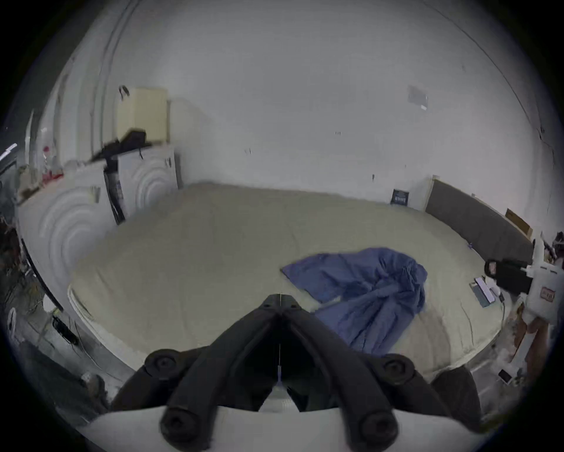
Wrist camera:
From where this photo was taken, how far away is the spot at (x=330, y=104), in metres? Answer in a sentence.
The camera is separated from the spot at (x=330, y=104) by 0.930 m.
From where this photo was taken, how far away is the spot at (x=139, y=190), in metres? Answer in a sentence.
The camera is separated from the spot at (x=139, y=190) by 0.753 m.
From where this photo was taken, how far away is the spot at (x=277, y=175), in metres? Answer in a sentence.
The camera is separated from the spot at (x=277, y=175) by 1.201 m.
From where this photo was taken, how far away is the spot at (x=255, y=230), in metres? Answer in a sentence.
The camera is separated from the spot at (x=255, y=230) by 0.625 m.
From where this photo was taken, how far away is the spot at (x=194, y=120), in metres? Answer in a sentence.
The camera is separated from the spot at (x=194, y=120) by 1.031 m.
From where this photo was taken, how far away is the spot at (x=287, y=103), in metres? Answer in a sentence.
The camera is separated from the spot at (x=287, y=103) by 0.954 m.
